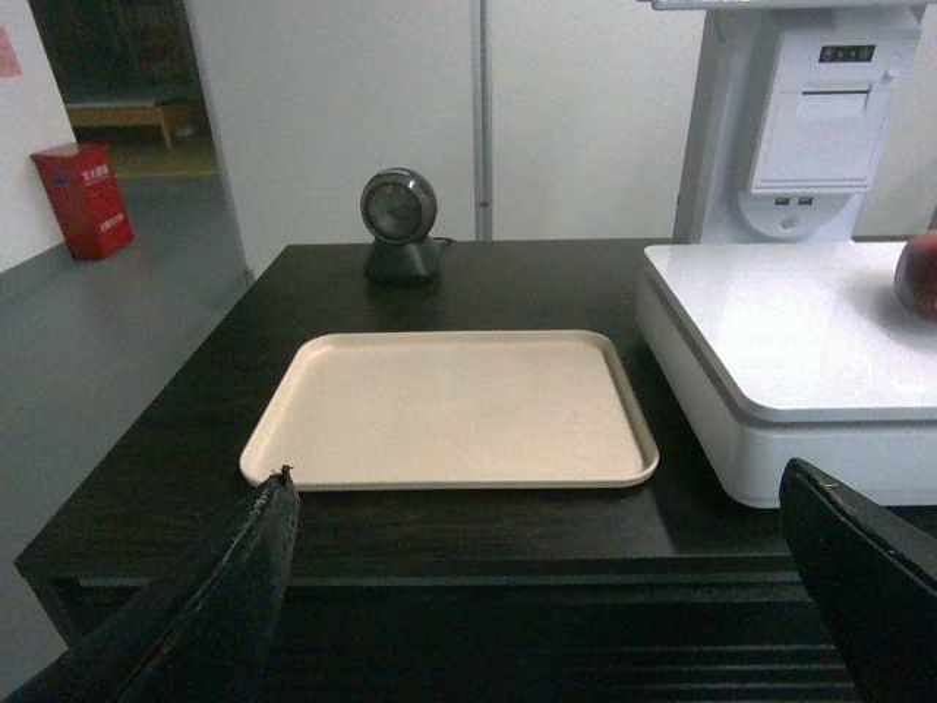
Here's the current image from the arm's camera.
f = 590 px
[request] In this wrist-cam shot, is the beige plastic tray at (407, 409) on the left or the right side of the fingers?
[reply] left
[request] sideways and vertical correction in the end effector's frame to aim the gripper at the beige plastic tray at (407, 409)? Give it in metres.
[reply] 0.070 left / 0.216 down
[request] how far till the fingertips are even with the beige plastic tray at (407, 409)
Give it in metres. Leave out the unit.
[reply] 0.335
